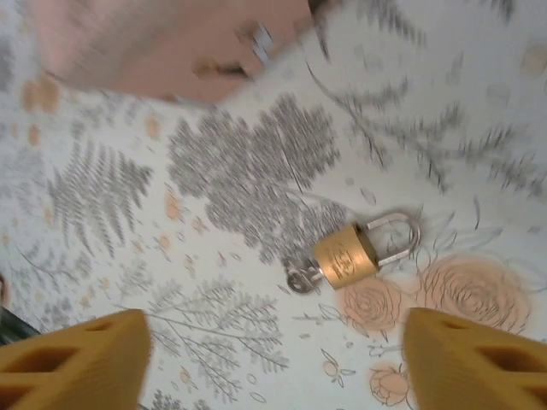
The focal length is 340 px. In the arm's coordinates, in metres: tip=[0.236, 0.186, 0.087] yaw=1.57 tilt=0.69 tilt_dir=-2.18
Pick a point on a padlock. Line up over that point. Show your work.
Padlock: pixel (345, 256)
Spot straight below the gripper: (360, 271)
Error right in the picture ≈ -0.007 m
Error up in the picture ≈ 0.006 m
Picture right, in the arm's axes = (cos(yaw), sin(yaw)) = (cos(1.57), sin(1.57)) = (0.001, 1.000)
Picture up, in the arm's axes = (-sin(yaw), cos(yaw)) = (-1.000, 0.001)
Move = error right × picture right + error up × picture up = -0.007 × (0.001, 1.000) + 0.006 × (-1.000, 0.001) = (-0.006, -0.007) m
Goal = tip + move = (0.236, 0.186) + (-0.006, -0.007) = (0.230, 0.179) m
Length of the move = √((-0.006)² + (-0.007)²) = 0.009 m
Lined up already (within 0.02 m)? 0.009 < 0.02, so yes
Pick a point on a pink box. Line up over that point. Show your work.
Pink box: pixel (171, 43)
Spot straight below the gripper: (360, 271)
Error right in the picture ≈ -0.060 m
Error up in the picture ≈ 0.095 m
Picture right, in the arm's axes = (cos(yaw), sin(yaw)) = (cos(1.57), sin(1.57)) = (0.001, 1.000)
Picture up, in the arm's axes = (-sin(yaw), cos(yaw)) = (-1.000, 0.001)
Move = error right × picture right + error up × picture up = -0.060 × (0.001, 1.000) + 0.095 × (-1.000, 0.001) = (-0.095, -0.060) m
Goal = tip + move = (0.236, 0.186) + (-0.095, -0.060) = (0.141, 0.126) m
Length of the move = √((-0.095)² + (-0.060)²) = 0.112 m
Lined up already (within 0.02 m)? 0.112 ≥ 0.02, so no
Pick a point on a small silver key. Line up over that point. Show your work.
Small silver key: pixel (302, 277)
Spot straight below the gripper: (360, 271)
Error right in the picture ≈ -0.037 m
Error up in the picture ≈ -0.011 m
Picture right, in the arm's axes = (cos(yaw), sin(yaw)) = (cos(1.57), sin(1.57)) = (0.001, 1.000)
Picture up, in the arm's axes = (-sin(yaw), cos(yaw)) = (-1.000, 0.001)
Move = error right × picture right + error up × picture up = -0.037 × (0.001, 1.000) + (-0.011) × (-1.000, 0.001) = (0.011, -0.037) m
Goal = tip + move = (0.236, 0.186) + (0.011, -0.037) = (0.247, 0.149) m
Length of the move = √(0.011² + (-0.037)²) = 0.039 m
Lined up already (within 0.02 m)? 0.039 ≥ 0.02, so no
